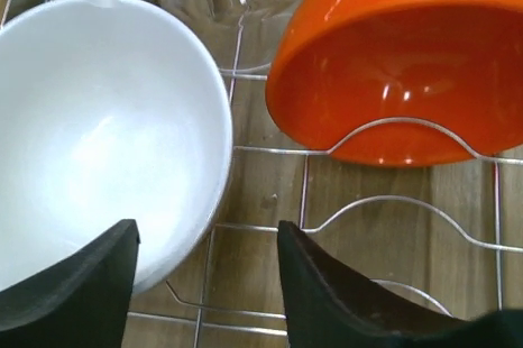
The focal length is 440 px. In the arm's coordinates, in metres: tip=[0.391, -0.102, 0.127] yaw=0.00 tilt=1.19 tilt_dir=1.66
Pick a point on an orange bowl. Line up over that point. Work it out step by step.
Orange bowl: at (447, 30)
Spot straight below the gripper: (208, 220)
Gap right in the image: about 0.090 m
Gap up in the image: about 0.074 m
Image right, in the arm's axes = (cos(yaw), sin(yaw)) = (cos(0.00), sin(0.00)) = (1.000, 0.000)
Image up, in the arm's axes = (-sin(yaw), cos(yaw)) = (0.000, 1.000)
Move = gap right * image right + gap up * image up = 0.090 * (1.000, 0.000) + 0.074 * (0.000, 1.000) = (0.090, 0.074) m
Target = tip + move = (0.391, -0.102) + (0.090, 0.074) = (0.481, -0.028) m
Distance to move = sqrt(0.090^2 + 0.074^2) = 0.117 m
Lined up already (within 0.02 m)? 0.117 >= 0.02, so no
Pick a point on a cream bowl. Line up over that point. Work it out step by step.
Cream bowl: at (85, 120)
Spot straight below the gripper: (208, 220)
Gap right in the image: about -0.063 m
Gap up in the image: about 0.052 m
Image right, in the arm's axes = (cos(yaw), sin(yaw)) = (cos(0.00), sin(0.00)) = (1.000, 0.000)
Image up, in the arm's axes = (-sin(yaw), cos(yaw)) = (0.000, 1.000)
Move = gap right * image right + gap up * image up = -0.063 * (1.000, 0.000) + 0.052 * (0.000, 1.000) = (-0.063, 0.052) m
Target = tip + move = (0.391, -0.102) + (-0.063, 0.052) = (0.328, -0.050) m
Distance to move = sqrt((-0.063)^2 + 0.052^2) = 0.082 m
Lined up already (within 0.02 m)? 0.082 >= 0.02, so no
